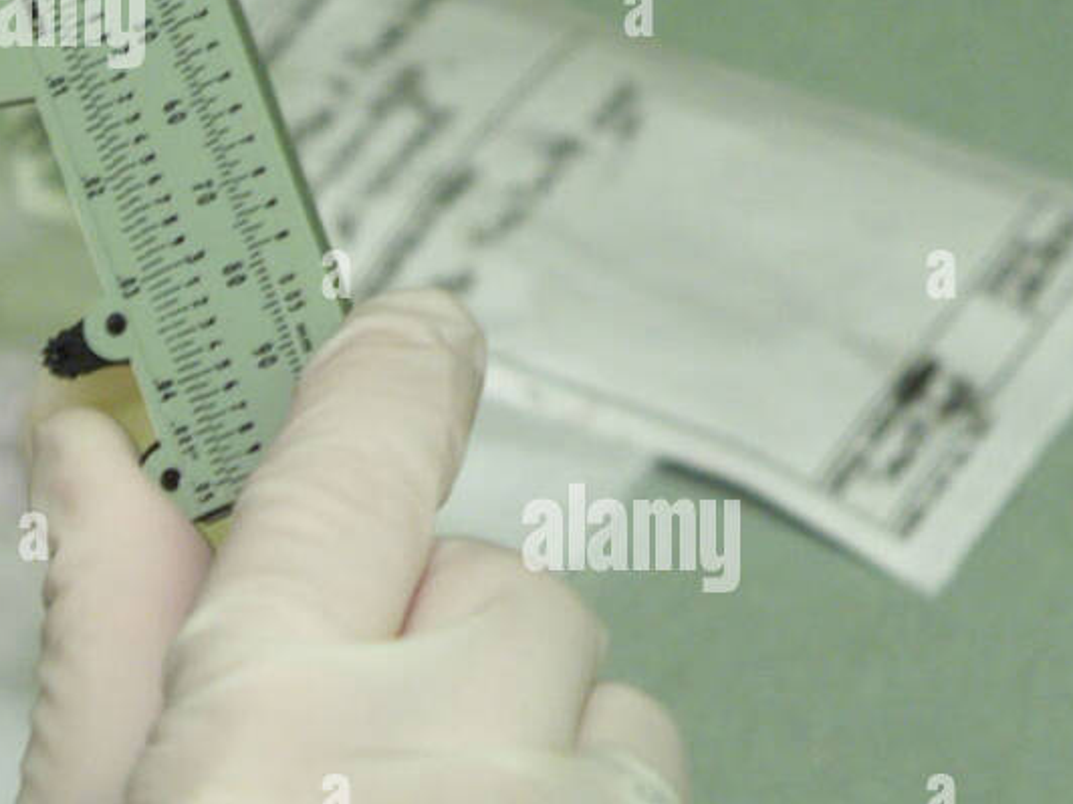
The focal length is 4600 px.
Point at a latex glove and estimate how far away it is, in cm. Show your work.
Position in the image: (327, 661)
Edge pixels: (45, 593), (680, 750)
Span in the image = sqrt((680 - 45)**2 + (750 - 593)**2) = 654 px
True span ~ 8.1 cm
Distance from the camera = focal length * true span / span in the image = 4600 * 8.1 / 654 = 57.0 cm
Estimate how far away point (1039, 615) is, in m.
0.671
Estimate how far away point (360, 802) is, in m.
0.554
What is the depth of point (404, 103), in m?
0.740
